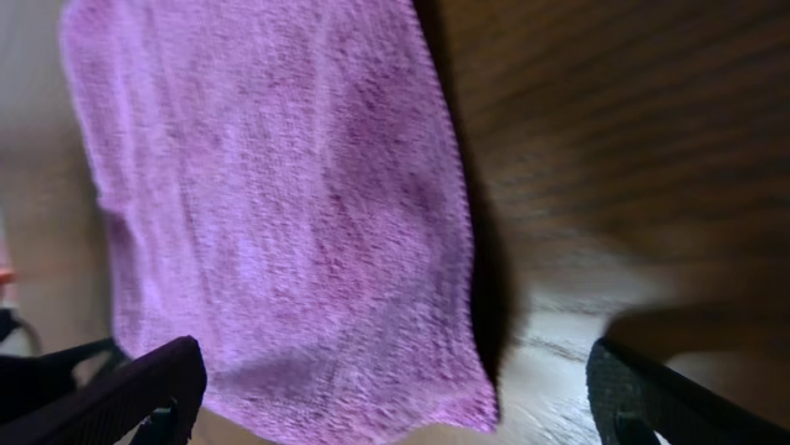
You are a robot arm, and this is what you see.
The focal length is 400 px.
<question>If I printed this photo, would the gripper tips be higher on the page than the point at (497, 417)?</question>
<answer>yes</answer>
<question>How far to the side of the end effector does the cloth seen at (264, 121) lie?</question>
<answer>5 centimeters left</answer>
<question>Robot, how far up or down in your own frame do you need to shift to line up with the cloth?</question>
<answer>4 centimeters up</answer>
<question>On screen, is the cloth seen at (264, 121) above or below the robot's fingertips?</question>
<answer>above</answer>
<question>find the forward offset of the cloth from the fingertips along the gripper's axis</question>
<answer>roughly 9 centimeters</answer>
